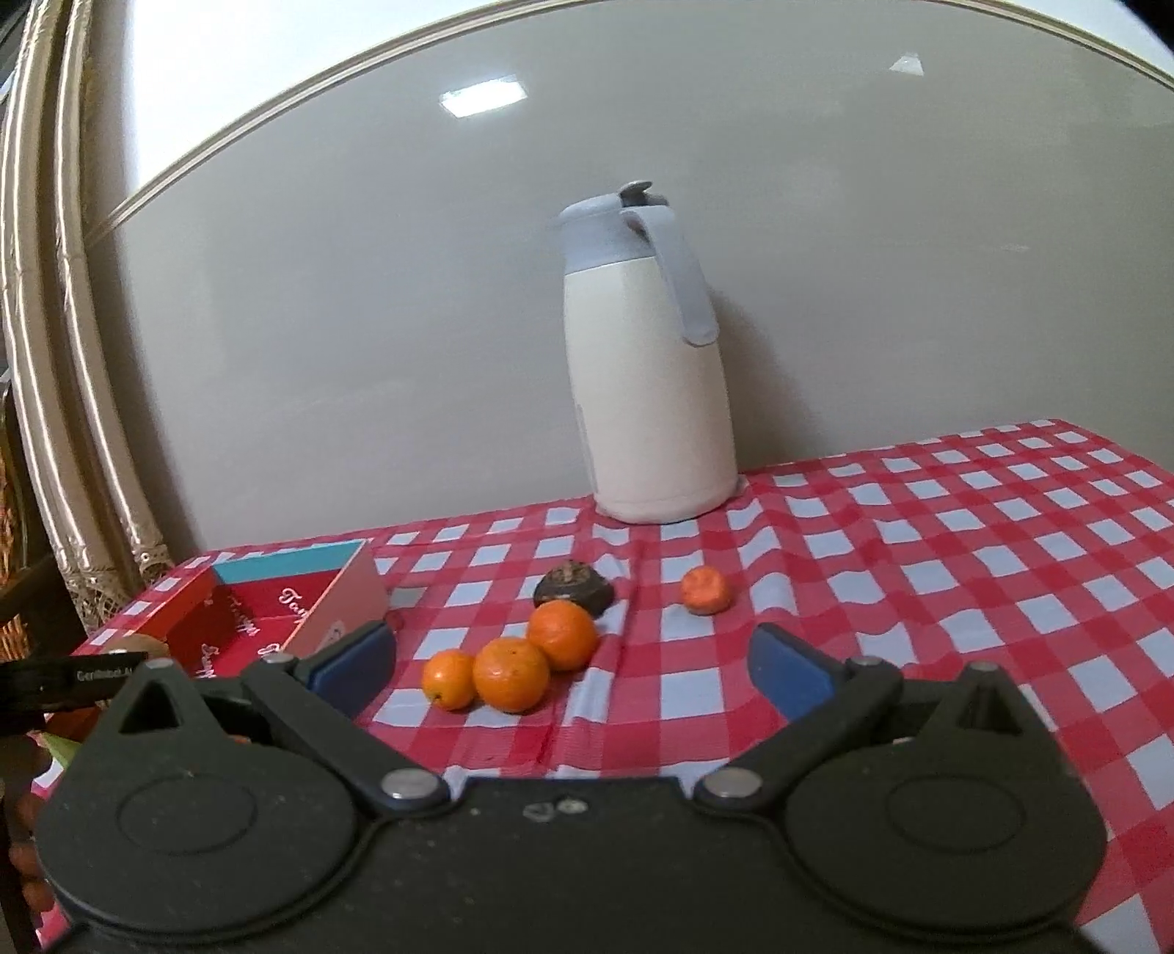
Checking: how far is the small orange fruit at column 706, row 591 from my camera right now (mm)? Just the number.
296
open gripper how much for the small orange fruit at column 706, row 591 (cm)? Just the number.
2.9
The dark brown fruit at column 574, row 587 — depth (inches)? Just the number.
12.5
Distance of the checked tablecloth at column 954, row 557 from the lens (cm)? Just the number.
27.8
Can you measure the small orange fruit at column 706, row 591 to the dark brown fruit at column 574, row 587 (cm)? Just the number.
7.6
